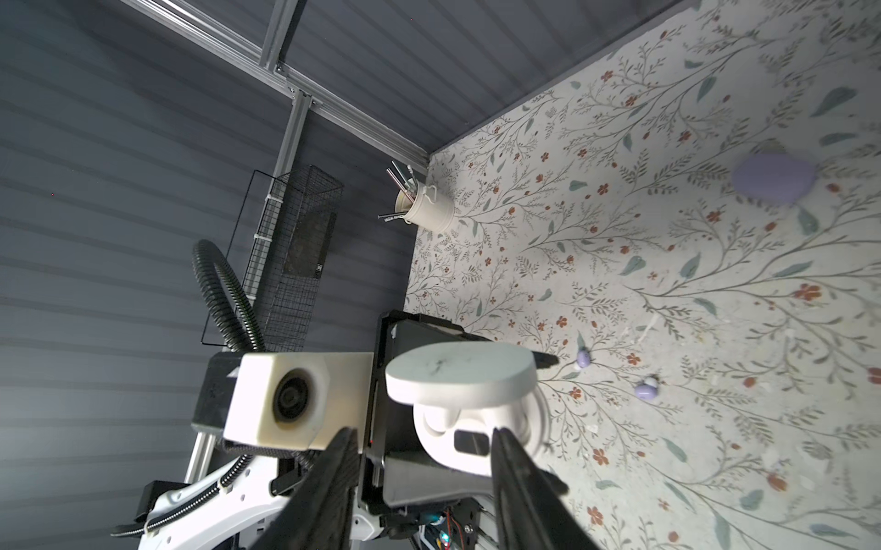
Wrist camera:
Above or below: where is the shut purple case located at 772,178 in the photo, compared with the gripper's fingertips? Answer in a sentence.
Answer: In the photo, the shut purple case located at 772,178 is above the gripper's fingertips.
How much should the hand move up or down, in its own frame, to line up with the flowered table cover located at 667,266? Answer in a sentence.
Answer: It's 8.0 cm down.
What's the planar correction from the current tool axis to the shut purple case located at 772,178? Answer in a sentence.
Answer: Go 34.7 cm right and 2.6 cm up.
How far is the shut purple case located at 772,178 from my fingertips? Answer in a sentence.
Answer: That's about 43.3 cm.
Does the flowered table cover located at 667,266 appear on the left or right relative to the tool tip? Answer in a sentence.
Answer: I'd say right.
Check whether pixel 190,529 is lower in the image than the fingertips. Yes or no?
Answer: Yes.
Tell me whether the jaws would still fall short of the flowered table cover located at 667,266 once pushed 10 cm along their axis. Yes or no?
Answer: yes
